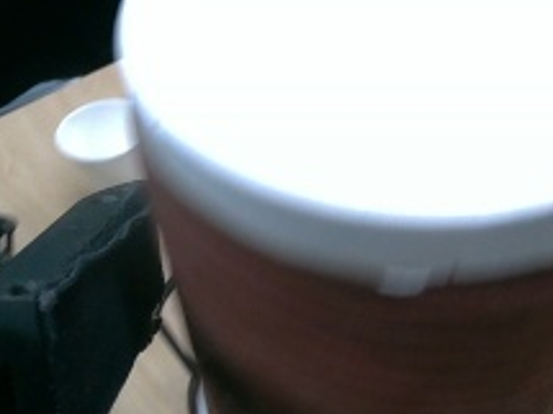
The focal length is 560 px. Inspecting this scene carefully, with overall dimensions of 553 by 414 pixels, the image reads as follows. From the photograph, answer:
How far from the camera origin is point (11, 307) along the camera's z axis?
66 millimetres

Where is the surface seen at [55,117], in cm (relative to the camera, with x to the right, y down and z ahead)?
(-24.2, -10.0, 64.0)

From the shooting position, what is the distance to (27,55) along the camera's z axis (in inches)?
34.73

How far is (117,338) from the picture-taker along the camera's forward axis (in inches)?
3.13

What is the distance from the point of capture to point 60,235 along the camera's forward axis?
0.078m

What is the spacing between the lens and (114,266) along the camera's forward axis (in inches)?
3.03

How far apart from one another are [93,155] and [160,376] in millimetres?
200

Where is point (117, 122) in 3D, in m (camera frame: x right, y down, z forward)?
(-0.141, -0.077, 0.515)

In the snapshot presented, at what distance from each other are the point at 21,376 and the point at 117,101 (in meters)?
0.460

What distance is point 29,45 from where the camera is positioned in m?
0.872

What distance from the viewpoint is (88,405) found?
0.076m

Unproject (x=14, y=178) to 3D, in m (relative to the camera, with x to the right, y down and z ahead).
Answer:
(-0.260, -0.029, 0.586)

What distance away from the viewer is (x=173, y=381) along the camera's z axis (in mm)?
435

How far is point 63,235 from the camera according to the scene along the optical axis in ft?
0.256

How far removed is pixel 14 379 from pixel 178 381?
384 millimetres
